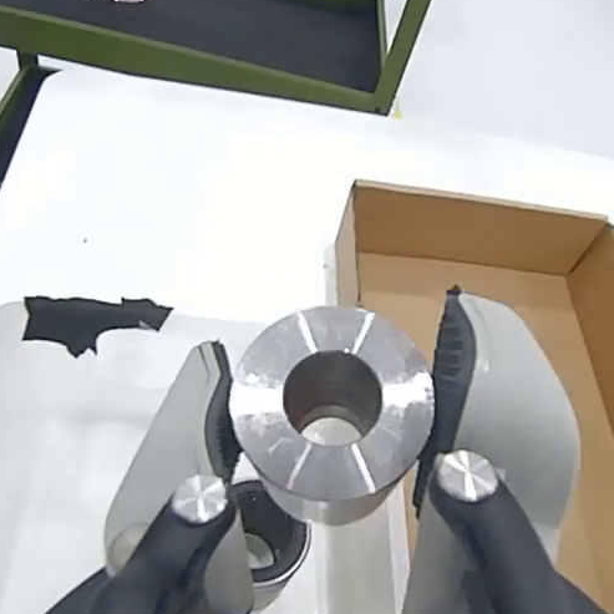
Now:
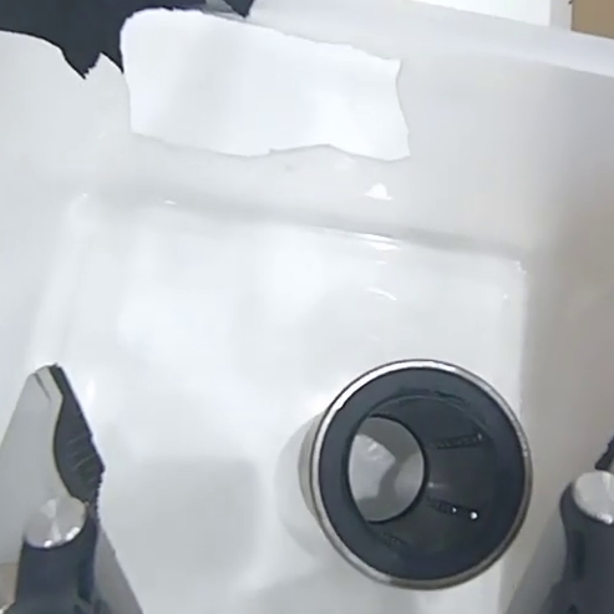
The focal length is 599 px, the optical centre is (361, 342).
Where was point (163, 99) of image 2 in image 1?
[113, 365]
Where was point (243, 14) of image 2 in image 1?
[157, 330]
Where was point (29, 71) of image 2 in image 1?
[40, 359]
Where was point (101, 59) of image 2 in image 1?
[87, 350]
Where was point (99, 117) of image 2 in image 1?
[71, 376]
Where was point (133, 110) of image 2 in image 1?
[95, 371]
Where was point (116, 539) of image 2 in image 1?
out of view
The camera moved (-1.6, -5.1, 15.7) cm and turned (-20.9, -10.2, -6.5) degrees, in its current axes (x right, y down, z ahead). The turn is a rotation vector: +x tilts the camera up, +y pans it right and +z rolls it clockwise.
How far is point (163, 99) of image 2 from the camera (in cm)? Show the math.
Match in image 1: (113, 365)
Lens distortion: small
With the camera's turn undone = (113, 365) rotated by (20.9, 10.2, 6.5) degrees = (232, 121)
Parallax in x = 232 − 163 = 69 px
Pixels from centre = 232 − 361 = -129 px
Depth = (focal length × move right − pixels from centre × move ahead) / parallax = (599 × (-1.6) − (-129) × 15.7) / 69 = (-958.4 − (-2025.3)) / 69 = 1066.9 / 69 = 15.5 cm
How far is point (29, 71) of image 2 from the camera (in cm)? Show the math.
Match in image 1: (40, 359)
Lens distortion: too large to triangulate
Estimated depth ≈ 14.9 cm
